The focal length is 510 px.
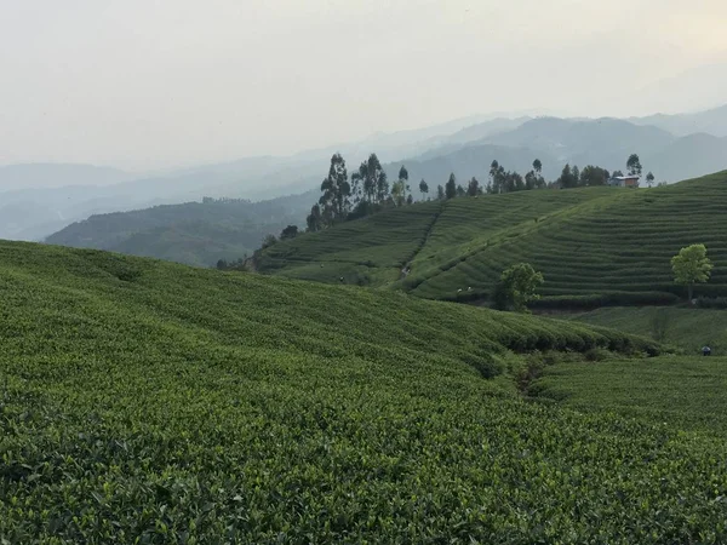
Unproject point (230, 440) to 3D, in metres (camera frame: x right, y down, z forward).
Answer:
(-3.22, 4.08, 12.48)

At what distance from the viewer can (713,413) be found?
22.7 meters

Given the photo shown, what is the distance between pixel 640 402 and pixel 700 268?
5972 centimetres

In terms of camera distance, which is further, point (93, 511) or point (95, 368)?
point (95, 368)

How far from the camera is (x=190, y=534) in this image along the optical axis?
8.60 metres

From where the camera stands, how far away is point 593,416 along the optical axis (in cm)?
1767

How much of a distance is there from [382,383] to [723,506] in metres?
12.1

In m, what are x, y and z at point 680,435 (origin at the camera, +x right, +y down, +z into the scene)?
(10.00, 5.15, 16.22)

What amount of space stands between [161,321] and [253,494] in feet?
57.0

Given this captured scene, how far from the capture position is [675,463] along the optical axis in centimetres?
1316

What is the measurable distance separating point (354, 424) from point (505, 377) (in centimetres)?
1935

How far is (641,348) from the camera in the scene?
49250mm

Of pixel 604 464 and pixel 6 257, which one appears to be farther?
pixel 6 257

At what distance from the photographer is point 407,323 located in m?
35.3

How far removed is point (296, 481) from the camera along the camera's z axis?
10.7m

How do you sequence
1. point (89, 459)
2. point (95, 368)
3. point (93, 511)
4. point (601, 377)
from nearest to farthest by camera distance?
point (93, 511) < point (89, 459) < point (95, 368) < point (601, 377)

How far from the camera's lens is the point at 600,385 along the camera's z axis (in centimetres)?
2797

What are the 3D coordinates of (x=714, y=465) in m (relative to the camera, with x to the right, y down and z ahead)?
(9.08, 5.00, 13.30)

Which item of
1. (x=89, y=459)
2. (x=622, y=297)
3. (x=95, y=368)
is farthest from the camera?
(x=622, y=297)

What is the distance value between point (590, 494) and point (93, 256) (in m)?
34.5

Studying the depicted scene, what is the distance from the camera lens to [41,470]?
10.3 meters

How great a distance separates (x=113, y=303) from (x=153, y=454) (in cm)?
1761

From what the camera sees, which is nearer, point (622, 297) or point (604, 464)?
point (604, 464)
